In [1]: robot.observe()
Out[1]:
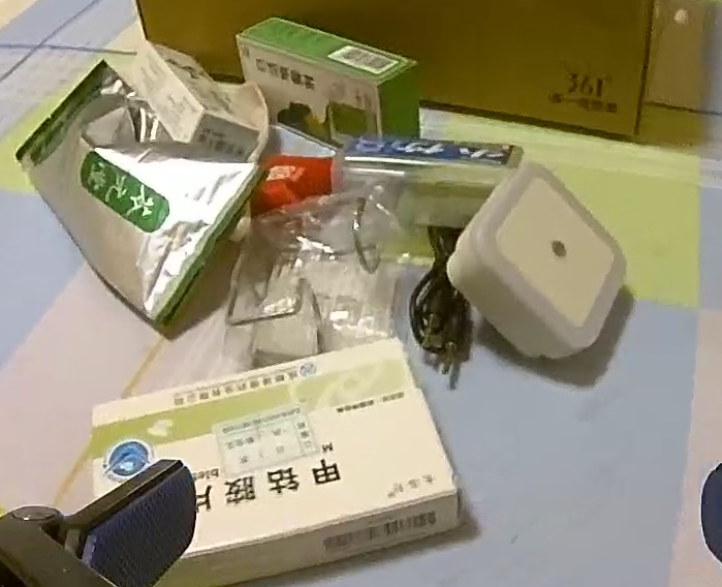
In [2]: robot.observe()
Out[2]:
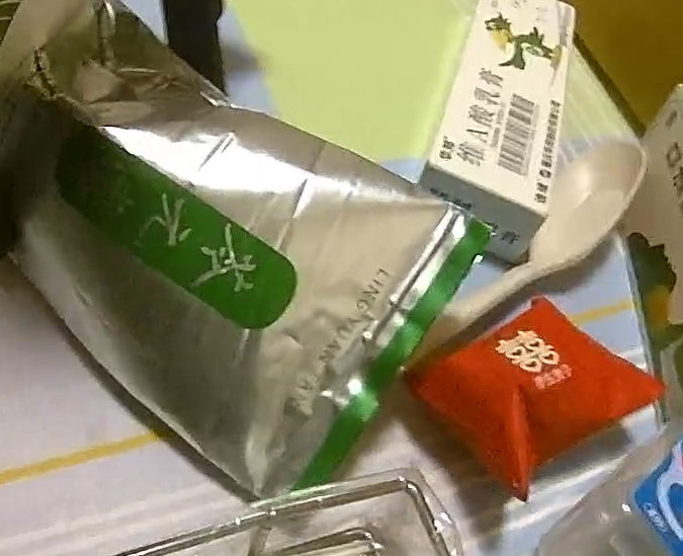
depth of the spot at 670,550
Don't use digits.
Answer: fourteen centimetres
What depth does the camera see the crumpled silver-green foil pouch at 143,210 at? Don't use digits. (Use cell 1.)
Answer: thirty-eight centimetres
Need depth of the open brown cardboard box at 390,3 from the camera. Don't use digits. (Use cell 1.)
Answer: forty-four centimetres
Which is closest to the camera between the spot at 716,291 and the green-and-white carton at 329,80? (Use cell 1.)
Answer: the spot at 716,291
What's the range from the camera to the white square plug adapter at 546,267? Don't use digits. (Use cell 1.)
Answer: thirty-one centimetres
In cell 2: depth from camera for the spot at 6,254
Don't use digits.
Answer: nineteen centimetres
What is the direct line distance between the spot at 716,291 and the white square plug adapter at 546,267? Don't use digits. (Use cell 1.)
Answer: ten centimetres
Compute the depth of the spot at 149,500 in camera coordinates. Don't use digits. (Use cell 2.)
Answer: seventeen centimetres
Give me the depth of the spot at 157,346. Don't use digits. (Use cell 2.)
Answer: seventeen centimetres
